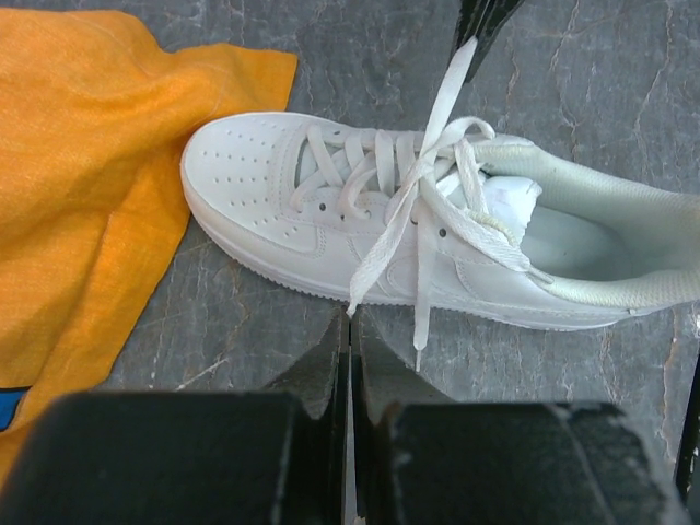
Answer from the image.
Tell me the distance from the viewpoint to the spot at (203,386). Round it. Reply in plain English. Roughly 28 centimeters.
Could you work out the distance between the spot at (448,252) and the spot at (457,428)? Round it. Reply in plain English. About 16 centimeters.
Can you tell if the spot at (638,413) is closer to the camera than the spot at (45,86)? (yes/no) No.
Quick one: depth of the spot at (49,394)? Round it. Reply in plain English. Roughly 24 centimeters.
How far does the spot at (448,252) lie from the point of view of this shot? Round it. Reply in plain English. Estimated at 19 centimeters.
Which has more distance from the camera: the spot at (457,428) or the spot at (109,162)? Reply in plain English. The farther one is the spot at (109,162).
